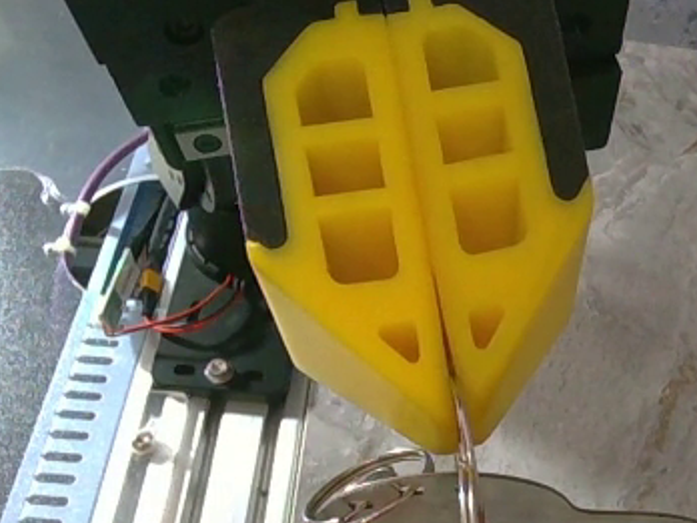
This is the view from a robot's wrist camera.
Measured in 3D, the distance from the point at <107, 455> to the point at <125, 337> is 6.8 centimeters.
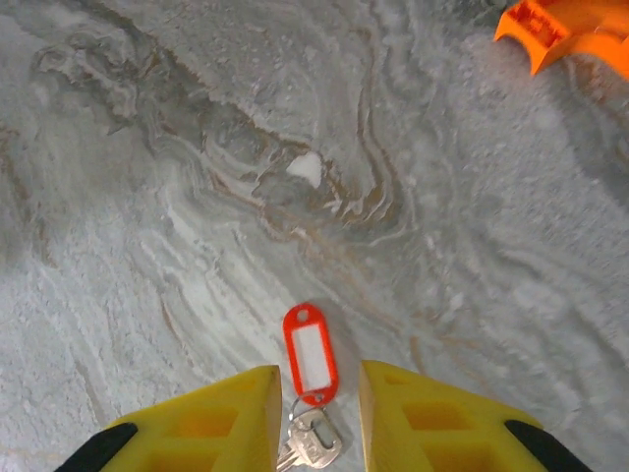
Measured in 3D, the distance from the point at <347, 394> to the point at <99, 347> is 13.9 centimeters.
